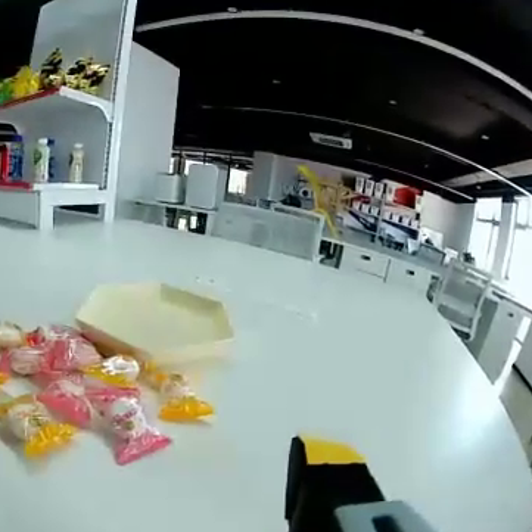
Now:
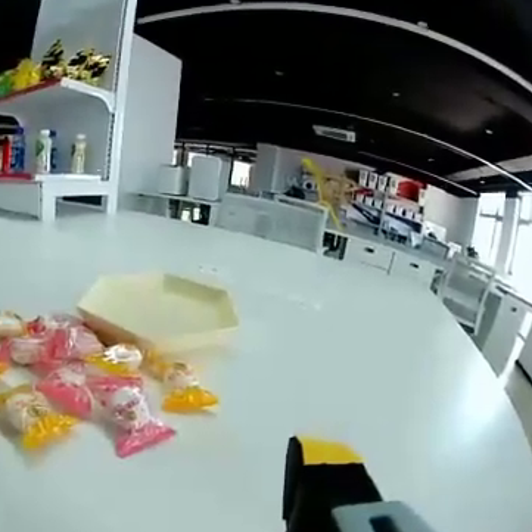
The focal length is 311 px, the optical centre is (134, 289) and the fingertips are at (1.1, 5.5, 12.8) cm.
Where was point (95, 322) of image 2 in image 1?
[93, 333]
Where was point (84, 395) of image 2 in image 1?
[83, 405]
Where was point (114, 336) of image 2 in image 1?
[112, 348]
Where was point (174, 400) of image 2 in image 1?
[170, 409]
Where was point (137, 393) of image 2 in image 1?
[135, 404]
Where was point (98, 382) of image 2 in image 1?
[96, 393]
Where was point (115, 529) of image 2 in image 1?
out of view
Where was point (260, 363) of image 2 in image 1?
[255, 373]
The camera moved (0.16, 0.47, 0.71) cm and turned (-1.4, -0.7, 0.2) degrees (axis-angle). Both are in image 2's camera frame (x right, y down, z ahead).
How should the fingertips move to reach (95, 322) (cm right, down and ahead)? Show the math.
Match in image 1: (93, 333)
Lens distortion: small
Without the rotation = (93, 333) rotated by (1.4, 0.7, -0.2) degrees = (97, 325)
Disparity in y = 325 - 322 = 3 px, too small to triangulate
Estimated depth ~ 34.7 cm
Right of the camera = (x - centre x) * depth / focal length = (95 - 134) * 34.7 / 311 = -4.4 cm
Down from the camera = (y - centre y) * depth / focal length = (322 - 289) * 34.7 / 311 = 3.7 cm
From the fingertips = (right, down, depth) - fingertips = (-4.4, 3.7, 34.7) - (1.1, 5.5, 12.8) = (-5.5, -1.8, 21.9) cm
Between the fingers? no
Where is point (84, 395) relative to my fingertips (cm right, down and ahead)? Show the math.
Match in image 1: (83, 405)
Lens distortion: small
Without the rotation = (83, 405) rotated by (1.4, 0.7, -0.2) degrees = (88, 396)
Disparity in x = 88 - 84 = 4 px, too small to triangulate
Estimated depth ~ 24.5 cm
Right of the camera ~ -4.2 cm
Down from the camera ~ 8.8 cm
From the fingertips = (right, down, depth) - fingertips = (-4.2, 8.8, 24.5) - (1.1, 5.5, 12.8) = (-5.3, 3.3, 11.7) cm
Between the fingers? no
